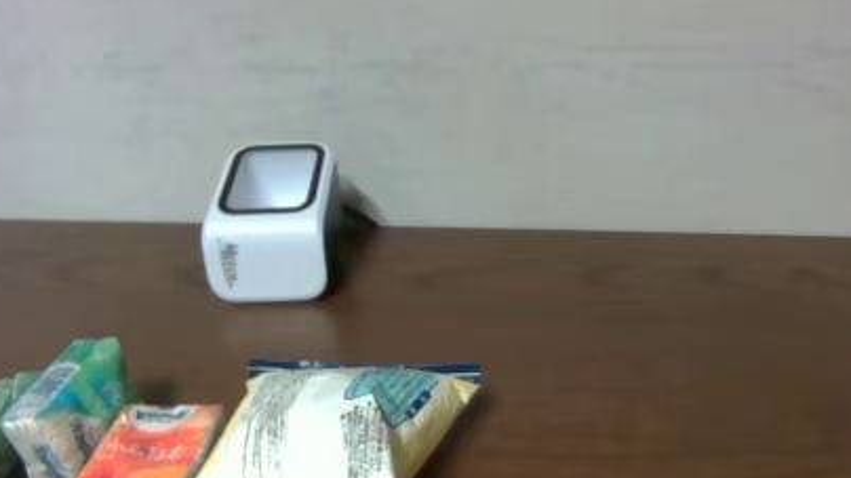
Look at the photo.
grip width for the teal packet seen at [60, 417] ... 4.3 centimetres
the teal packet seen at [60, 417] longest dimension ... 7.0 centimetres
